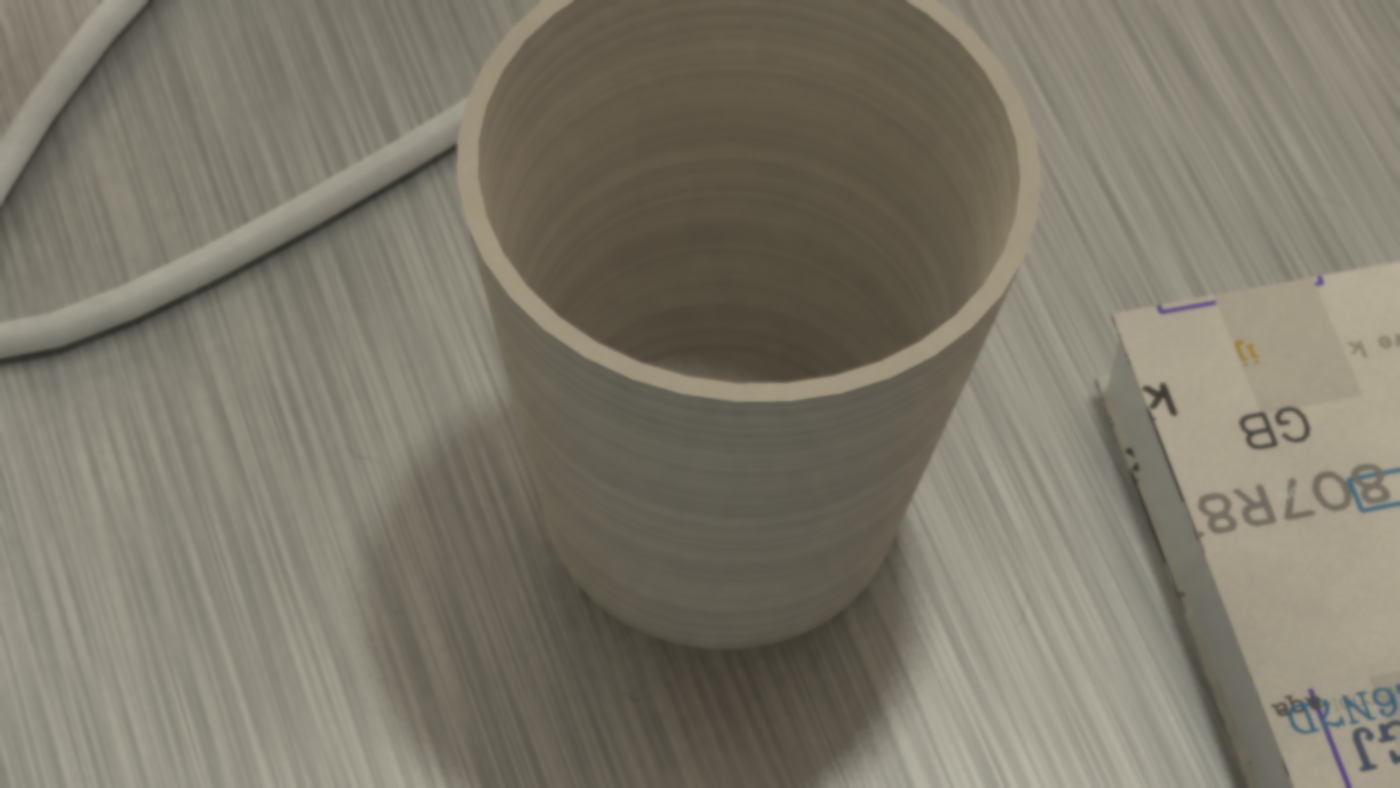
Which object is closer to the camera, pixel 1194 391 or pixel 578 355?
pixel 578 355

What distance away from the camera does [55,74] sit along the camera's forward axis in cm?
58.4

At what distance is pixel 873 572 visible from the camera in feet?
1.76

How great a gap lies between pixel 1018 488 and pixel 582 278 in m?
0.08

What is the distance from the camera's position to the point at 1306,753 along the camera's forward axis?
0.50 metres

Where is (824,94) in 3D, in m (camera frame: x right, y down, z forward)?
(0.019, -0.046, 0.512)

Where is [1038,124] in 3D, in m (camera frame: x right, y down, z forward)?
(0.061, -0.049, 0.595)

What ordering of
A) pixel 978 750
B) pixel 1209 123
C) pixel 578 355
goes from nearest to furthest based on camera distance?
pixel 578 355 → pixel 978 750 → pixel 1209 123

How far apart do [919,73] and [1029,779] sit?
11.3 cm

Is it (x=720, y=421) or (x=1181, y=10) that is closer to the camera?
(x=720, y=421)

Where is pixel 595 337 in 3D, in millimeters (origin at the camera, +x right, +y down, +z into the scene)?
(-17, -9, 542)

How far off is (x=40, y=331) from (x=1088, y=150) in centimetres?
18.7

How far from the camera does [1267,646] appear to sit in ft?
1.68

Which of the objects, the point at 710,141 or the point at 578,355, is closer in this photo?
the point at 578,355

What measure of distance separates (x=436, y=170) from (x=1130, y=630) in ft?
0.48

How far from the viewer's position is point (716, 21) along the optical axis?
0.50m

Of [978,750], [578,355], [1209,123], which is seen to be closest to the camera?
[578,355]

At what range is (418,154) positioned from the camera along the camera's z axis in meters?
0.58

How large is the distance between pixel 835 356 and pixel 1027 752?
7.4 cm

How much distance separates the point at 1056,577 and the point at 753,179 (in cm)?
8.2

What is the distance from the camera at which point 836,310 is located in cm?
54.3

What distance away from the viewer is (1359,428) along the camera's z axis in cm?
53.6

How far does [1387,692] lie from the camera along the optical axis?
509mm
